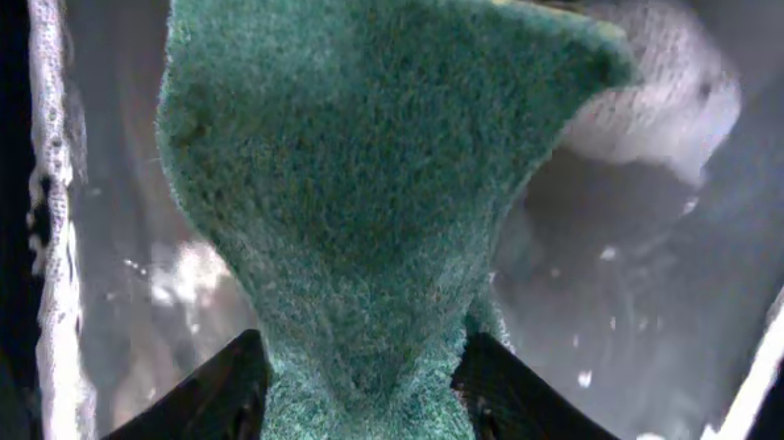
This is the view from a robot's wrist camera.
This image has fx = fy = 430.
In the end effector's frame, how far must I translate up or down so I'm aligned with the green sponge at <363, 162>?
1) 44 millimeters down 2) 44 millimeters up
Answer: 2
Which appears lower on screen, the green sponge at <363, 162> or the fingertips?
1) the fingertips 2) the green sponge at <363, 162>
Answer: 1
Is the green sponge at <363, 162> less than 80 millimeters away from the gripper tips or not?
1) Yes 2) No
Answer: 1
